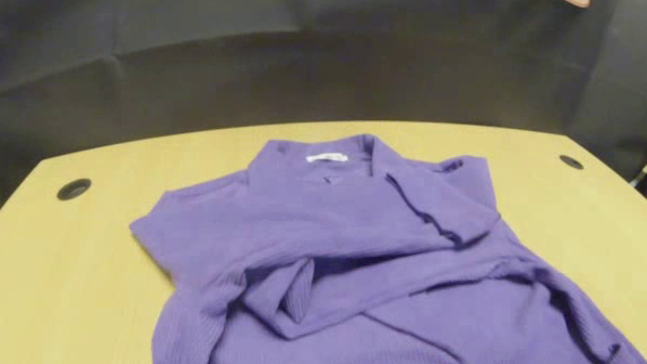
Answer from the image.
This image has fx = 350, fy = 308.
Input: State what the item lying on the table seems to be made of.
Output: Soft, ribbed fabric
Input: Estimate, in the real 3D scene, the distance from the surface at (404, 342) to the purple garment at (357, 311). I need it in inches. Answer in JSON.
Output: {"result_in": 1.7}
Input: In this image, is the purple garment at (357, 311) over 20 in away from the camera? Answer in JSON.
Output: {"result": false}
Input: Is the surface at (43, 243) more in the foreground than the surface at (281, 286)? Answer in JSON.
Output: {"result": false}
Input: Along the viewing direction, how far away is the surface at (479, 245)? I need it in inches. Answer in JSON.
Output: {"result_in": 11.5}
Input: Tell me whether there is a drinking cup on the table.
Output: No, there isn't one.
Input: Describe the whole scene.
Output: A purple garment with a collar lies crumpled on a light wood-toned table. The table has dark round inserts near its left and right edges. Behind it hangs a dark, wrinkled backdrop.
